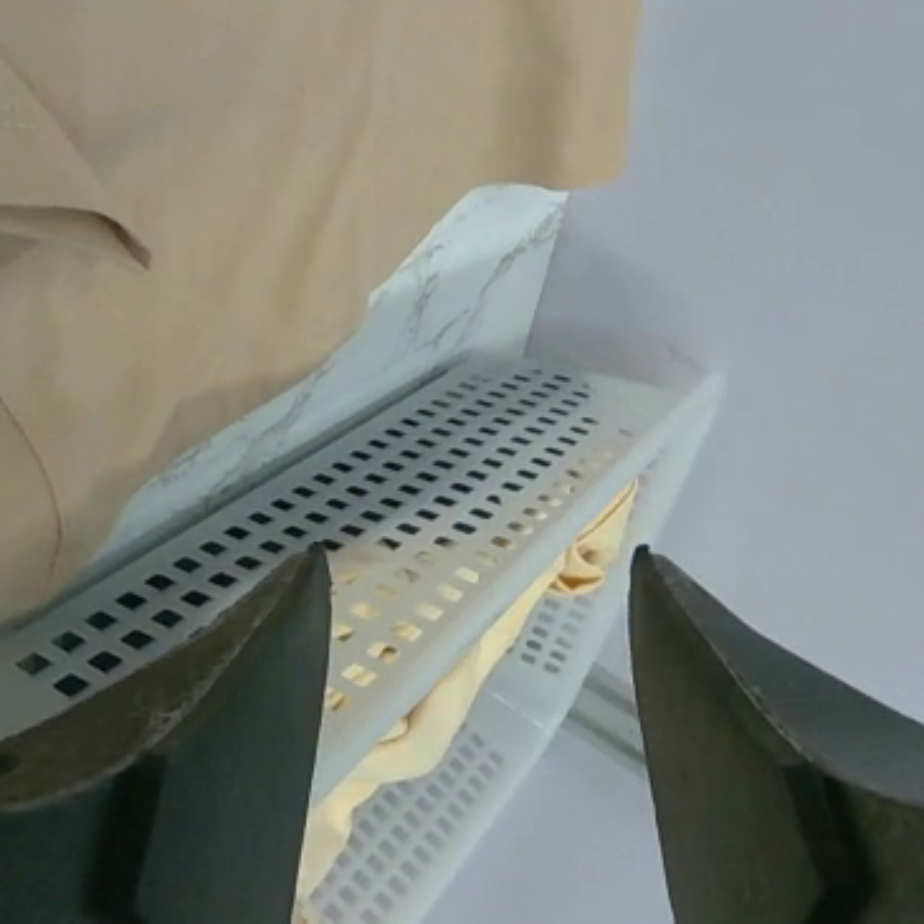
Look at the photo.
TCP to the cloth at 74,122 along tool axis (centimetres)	11
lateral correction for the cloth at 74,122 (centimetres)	left: 9
